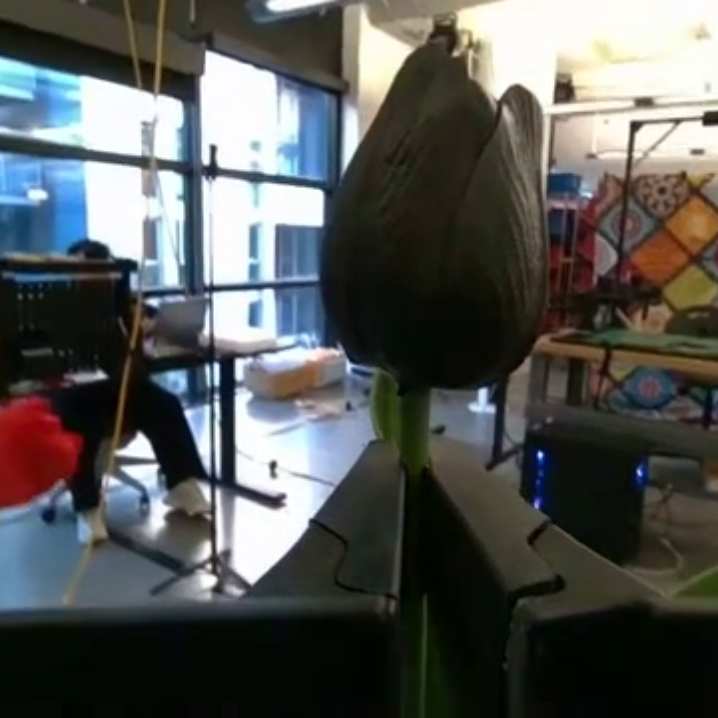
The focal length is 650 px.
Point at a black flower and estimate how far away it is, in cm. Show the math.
Position in the image: (437, 210)
Endpoints: (432, 44), (432, 387)
Size in the image = 387 - 44 = 343 px
Actual size ≈ 4.9 cm
Depth = focal length * actual size / size in the image = 650 * 4.9 / 343 = 9.3 cm
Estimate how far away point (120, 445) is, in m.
2.682
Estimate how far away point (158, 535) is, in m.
2.731
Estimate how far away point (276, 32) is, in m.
4.931
